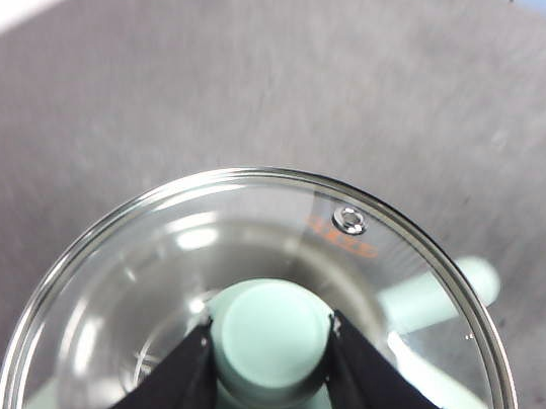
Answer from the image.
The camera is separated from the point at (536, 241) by 437 millimeters.
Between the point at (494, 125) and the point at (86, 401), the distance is 504 millimeters.
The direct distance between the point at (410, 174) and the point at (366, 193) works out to 312 millimeters.
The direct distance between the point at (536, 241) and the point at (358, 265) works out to 344 millimeters.
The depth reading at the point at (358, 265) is 170 millimeters.
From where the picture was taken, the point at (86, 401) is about 154 millimeters away.
